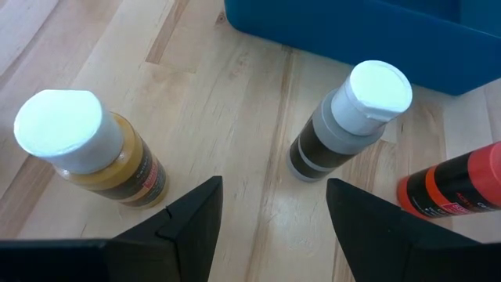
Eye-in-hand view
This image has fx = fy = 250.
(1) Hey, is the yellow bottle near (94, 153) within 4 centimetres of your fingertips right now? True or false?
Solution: false
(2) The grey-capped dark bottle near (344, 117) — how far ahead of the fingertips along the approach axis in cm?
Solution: 1.1
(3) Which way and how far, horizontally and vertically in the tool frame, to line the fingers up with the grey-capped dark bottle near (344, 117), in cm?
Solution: right 3.0, up 2.8
